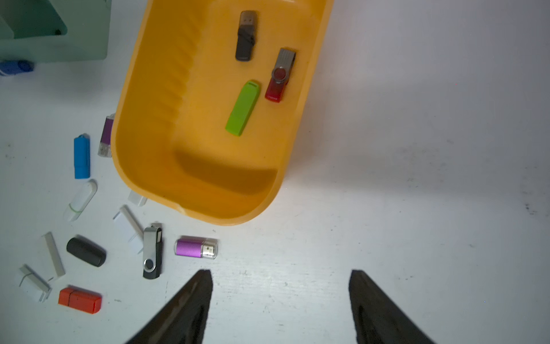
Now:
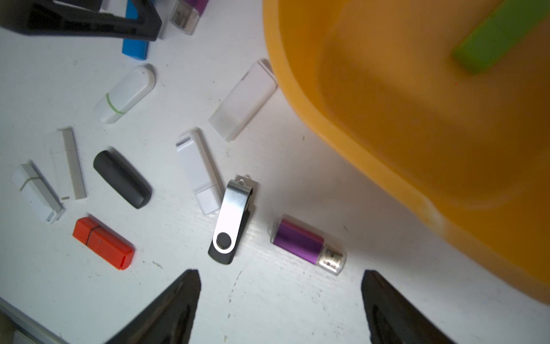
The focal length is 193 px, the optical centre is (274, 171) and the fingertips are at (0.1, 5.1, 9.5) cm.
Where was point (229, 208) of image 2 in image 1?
[147, 243]
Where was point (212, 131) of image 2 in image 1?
[131, 203]
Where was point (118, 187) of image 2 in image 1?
[83, 257]
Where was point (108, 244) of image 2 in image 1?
[82, 298]
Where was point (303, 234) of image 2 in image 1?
[190, 242]
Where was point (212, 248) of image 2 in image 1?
[144, 271]
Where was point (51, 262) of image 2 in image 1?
[45, 332]
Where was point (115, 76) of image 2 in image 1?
[73, 192]
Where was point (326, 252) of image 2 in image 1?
[204, 248]
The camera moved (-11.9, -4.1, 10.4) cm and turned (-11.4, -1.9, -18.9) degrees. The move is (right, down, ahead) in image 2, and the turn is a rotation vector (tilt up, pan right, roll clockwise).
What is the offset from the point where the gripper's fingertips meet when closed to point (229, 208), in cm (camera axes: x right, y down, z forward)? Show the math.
Match in image 1: (147, 243)
Lens distortion: small
Without the rotation = (147, 243) rotated by (11.4, 1.9, 18.9) degrees = (150, 161)
Parallax in x = 150 − 229 = -79 px
Pixels from centre = 150 − 274 = -124 px
Depth = (focal length × move right − pixels from centre × move ahead) / parallax = (193 × (-11.9) − (-124) × 10.4) / (-79) = (-2296.7 − (-1289.6)) / (-79) = -1007.1 / (-79) = 12.7 cm
Right of the camera ≈ -3.0 cm
Down from the camera ≈ 2.3 cm
Offset = (right, down, depth) − fingertips = (-3.0, 2.3, 12.7) − (0.1, 5.1, 9.5) = (-3.1, -2.8, 3.2) cm
Would closing now pinch that exact spot? no
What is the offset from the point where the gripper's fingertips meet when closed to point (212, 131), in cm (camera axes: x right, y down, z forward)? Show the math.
Match in image 1: (131, 203)
Lens distortion: small
Without the rotation = (131, 203) rotated by (11.4, 1.9, 18.9) degrees = (143, 118)
Parallax in x = 143 − 212 = -69 px
Pixels from centre = 143 − 274 = -131 px
Depth = (focal length × move right − pixels from centre × move ahead) / parallax = (193 × (-11.9) − (-131) × 10.4) / (-69) = (-2296.7 − (-1362.4)) / (-69) = -934.3 / (-69) = 13.5 cm
Right of the camera ≈ -4.3 cm
Down from the camera ≈ -2.6 cm
Offset = (right, down, depth) − fingertips = (-4.3, -2.6, 13.5) − (0.1, 5.1, 9.5) = (-4.4, -7.7, 4.0) cm
Would closing now pinch that exact spot? no
